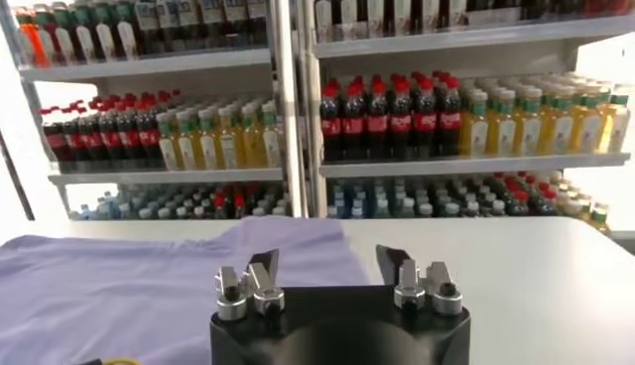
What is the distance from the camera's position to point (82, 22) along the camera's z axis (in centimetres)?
103.0

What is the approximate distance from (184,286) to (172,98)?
3.409 ft

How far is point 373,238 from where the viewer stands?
1.479 ft

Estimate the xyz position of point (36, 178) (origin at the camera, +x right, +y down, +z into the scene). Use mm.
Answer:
(-1724, -51, 1973)

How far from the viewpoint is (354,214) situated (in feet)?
3.48

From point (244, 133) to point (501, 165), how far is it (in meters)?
0.78

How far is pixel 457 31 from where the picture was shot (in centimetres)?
88.5

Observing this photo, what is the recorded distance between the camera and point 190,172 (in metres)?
1.09

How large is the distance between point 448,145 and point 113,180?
112.0 cm

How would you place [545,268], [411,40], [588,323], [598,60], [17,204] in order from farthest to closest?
[17,204], [598,60], [411,40], [545,268], [588,323]

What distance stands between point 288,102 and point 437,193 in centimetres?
59.5

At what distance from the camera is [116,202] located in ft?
4.30

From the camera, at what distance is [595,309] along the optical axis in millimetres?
302

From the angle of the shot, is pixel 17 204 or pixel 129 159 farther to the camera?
pixel 17 204

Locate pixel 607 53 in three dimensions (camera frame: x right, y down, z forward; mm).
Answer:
(887, -413, 1013)

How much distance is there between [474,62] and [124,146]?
127.2 cm

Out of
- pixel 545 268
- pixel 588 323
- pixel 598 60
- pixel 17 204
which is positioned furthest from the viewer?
pixel 17 204

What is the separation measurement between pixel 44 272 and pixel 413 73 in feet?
3.62

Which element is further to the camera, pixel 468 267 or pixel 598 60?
pixel 598 60

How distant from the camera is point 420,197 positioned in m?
1.10

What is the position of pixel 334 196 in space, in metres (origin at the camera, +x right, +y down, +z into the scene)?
(0.048, 0.037, 1.172)

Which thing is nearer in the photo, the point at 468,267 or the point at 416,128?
the point at 468,267

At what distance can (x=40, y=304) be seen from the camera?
368 millimetres
